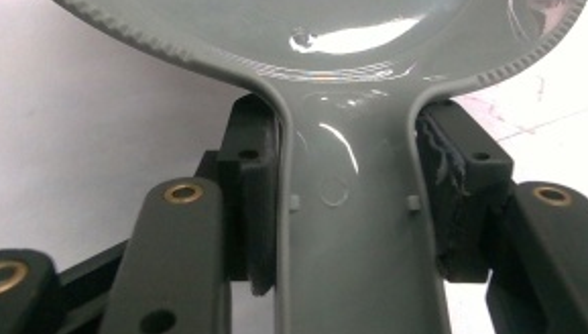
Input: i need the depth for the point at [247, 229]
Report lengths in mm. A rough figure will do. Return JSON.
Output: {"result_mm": 85}
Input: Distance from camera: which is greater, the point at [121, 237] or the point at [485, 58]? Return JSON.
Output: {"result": "point at [121, 237]"}
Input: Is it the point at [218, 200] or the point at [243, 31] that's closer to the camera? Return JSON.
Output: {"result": "point at [218, 200]"}
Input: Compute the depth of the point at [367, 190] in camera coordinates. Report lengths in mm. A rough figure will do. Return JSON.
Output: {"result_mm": 96}
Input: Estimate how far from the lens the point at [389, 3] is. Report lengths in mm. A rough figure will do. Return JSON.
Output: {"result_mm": 138}
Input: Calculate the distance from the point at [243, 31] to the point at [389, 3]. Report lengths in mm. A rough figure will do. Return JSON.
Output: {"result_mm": 48}
